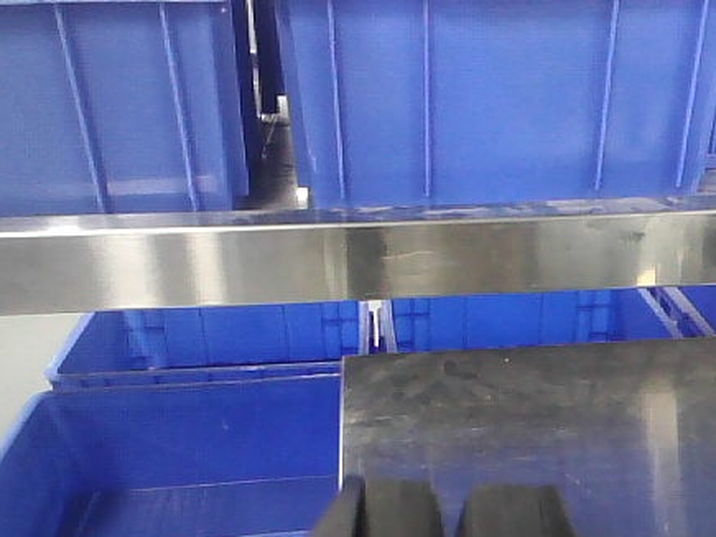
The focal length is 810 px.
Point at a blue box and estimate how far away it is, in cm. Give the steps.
Position in the image: (443, 102)
Edges: (290, 103), (715, 103)
Size in the image = 715 - 290 = 425 px
True size ~ 31.9 cm
Depth = focal length * true size / size in the image = 810 * 31.9 / 425 = 60.8 cm
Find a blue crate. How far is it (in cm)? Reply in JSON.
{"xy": [129, 514], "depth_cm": 112.7}
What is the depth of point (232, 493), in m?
1.159
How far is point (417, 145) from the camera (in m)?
0.613
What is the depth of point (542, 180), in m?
0.634
